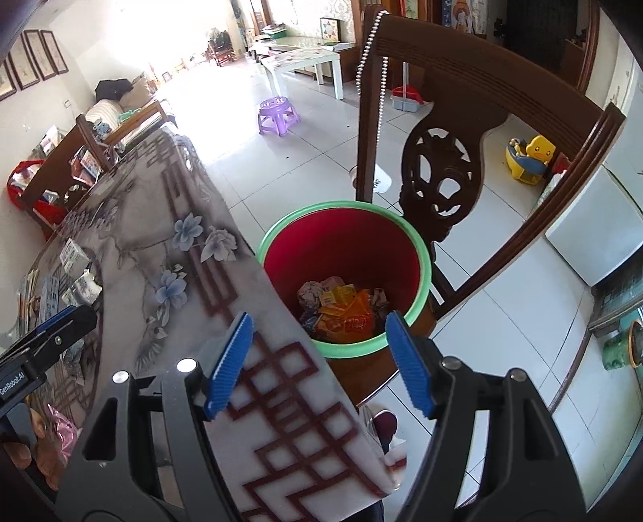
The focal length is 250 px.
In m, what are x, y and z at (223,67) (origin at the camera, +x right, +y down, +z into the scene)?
(-1.727, -3.312, 3.277)

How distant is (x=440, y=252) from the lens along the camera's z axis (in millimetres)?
1036

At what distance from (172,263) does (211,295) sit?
0.09m

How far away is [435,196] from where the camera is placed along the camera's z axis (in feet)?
1.30

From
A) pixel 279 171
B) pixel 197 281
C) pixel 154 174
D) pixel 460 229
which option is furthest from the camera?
pixel 279 171

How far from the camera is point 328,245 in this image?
1.496ft

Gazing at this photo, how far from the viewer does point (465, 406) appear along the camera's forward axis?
0.05 m

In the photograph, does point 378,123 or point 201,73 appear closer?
point 378,123

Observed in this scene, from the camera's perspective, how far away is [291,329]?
238mm

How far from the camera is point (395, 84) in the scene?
1757 mm

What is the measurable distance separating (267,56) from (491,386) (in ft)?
12.52

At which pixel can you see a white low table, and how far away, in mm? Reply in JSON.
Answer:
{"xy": [306, 60], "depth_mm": 1476}

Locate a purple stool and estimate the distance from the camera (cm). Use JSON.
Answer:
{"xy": [277, 115], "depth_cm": 156.8}

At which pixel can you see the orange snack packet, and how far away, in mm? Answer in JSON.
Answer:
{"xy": [350, 317], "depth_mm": 417}

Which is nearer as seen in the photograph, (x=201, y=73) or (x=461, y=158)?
(x=461, y=158)

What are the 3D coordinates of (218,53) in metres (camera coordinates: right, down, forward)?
(-1.871, -3.663, 3.170)

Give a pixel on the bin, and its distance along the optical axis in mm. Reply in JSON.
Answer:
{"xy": [346, 249], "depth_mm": 465}

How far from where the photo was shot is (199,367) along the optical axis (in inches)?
2.81

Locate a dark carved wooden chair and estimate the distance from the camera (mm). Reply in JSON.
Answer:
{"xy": [442, 173], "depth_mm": 355}

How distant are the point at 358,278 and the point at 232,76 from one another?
12.188 feet

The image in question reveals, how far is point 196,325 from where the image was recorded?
0.24 metres

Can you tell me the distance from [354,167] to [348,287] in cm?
29.2
